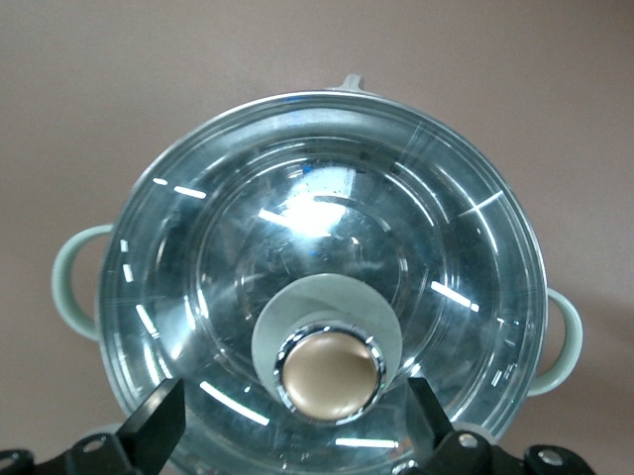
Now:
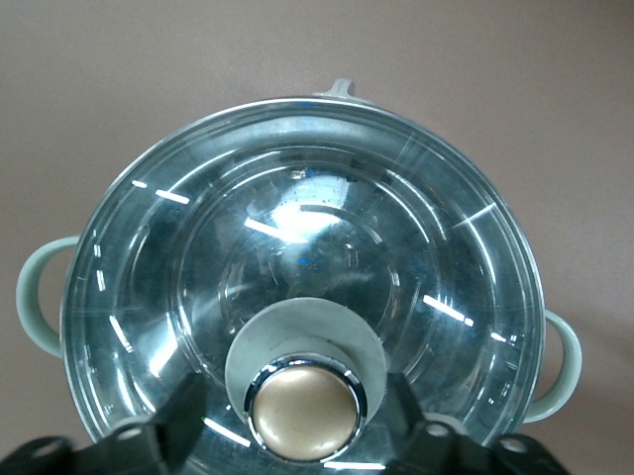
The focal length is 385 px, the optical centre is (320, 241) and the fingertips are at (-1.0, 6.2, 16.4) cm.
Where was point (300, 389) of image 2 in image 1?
[324, 355]
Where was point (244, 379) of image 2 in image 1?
[270, 350]
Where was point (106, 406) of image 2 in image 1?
[136, 387]
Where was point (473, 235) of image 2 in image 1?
[480, 222]
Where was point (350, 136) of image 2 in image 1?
[363, 126]
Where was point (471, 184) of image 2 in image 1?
[477, 171]
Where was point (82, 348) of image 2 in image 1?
[114, 335]
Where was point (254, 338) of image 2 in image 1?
[278, 313]
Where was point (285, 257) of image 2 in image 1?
[297, 247]
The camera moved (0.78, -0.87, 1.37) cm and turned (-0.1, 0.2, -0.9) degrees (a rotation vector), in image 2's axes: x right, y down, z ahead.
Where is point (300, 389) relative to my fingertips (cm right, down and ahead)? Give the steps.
Match in image 1: (324, 355)
Lens distortion: small
Corrected for the turn = (324, 355) rotated by (0.1, -0.2, 0.9) degrees = (321, 354)
Disparity in y = 354 - 389 = -35 px
Pixels from centre = 354 - 241 = 113 px
Depth = (focal length * move down - pixels from centre * move ahead) / disparity = (385 * (-0.87) - 113 * 1.37) / (-35) = (-334.95 - 154.81) / (-35) = -489.76 / (-35) = 14.0 cm
Right of the camera = (x - centre x) * depth / focal length = (300 - 320) * 14.0 / 385 = -0.7 cm
Down from the camera = (y - centre y) * depth / focal length = (389 - 241) * 14.0 / 385 = 5.4 cm
From the fingertips = (right, down, depth) - fingertips = (-0.7, 5.4, 14.0) - (-1.0, 6.2, 16.4) = (0.3, -0.8, -2.4) cm
Between the fingers? maybe
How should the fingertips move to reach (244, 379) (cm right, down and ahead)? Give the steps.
Match in image 1: (270, 350)
Lens distortion: small
Corrected for the turn = (270, 350) rotated by (0.1, -0.2, 0.9) degrees = (267, 349)
Disparity in y = 349 - 379 = -30 px
Pixels from centre = 349 - 241 = 108 px
Depth = (focal length * move down - pixels from centre * move ahead) / disparity = (385 * (-0.87) - 108 * 1.37) / (-30) = (-334.95 - 147.96) / (-30) = -482.91 / (-30) = 16.1 cm
Right of the camera = (x - centre x) * depth / focal length = (244 - 320) * 16.1 / 385 = -3.2 cm
Down from the camera = (y - centre y) * depth / focal length = (379 - 241) * 16.1 / 385 = 5.8 cm
From the fingertips = (right, down, depth) - fingertips = (-3.2, 5.8, 16.1) - (-1.0, 6.2, 16.4) = (-2.2, -0.4, -0.3) cm
Between the fingers? maybe
